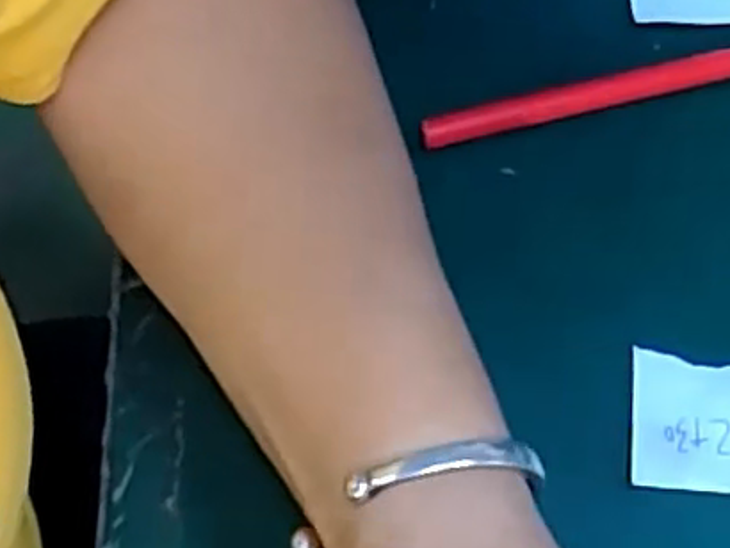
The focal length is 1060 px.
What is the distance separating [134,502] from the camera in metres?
0.28

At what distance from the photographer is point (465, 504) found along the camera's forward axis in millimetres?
202

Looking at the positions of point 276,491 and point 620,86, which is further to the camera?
point 620,86

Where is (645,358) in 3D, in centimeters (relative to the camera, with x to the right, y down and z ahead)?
(7.8, 2.4, 29.1)

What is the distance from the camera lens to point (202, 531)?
0.28 m

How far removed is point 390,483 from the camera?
0.21 m

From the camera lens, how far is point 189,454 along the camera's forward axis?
0.931 feet

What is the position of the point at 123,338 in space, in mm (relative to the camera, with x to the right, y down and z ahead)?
(-67, 18, 302)

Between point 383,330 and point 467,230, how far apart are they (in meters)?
0.09

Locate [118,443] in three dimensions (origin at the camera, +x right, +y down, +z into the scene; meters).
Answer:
(-0.066, 0.046, 0.288)

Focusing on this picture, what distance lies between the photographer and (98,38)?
0.829 ft

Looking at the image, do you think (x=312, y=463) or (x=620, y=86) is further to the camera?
(x=620, y=86)

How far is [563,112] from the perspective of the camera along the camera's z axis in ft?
1.05

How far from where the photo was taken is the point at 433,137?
316 mm

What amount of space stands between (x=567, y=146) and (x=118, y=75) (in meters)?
0.14

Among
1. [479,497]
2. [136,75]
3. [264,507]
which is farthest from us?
[264,507]

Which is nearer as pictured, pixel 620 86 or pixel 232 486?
pixel 232 486

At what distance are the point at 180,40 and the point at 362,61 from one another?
43mm

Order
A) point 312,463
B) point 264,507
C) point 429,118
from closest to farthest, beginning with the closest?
point 312,463, point 264,507, point 429,118

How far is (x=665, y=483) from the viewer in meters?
0.27

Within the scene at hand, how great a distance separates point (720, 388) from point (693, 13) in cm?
12.5

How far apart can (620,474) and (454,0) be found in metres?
0.16
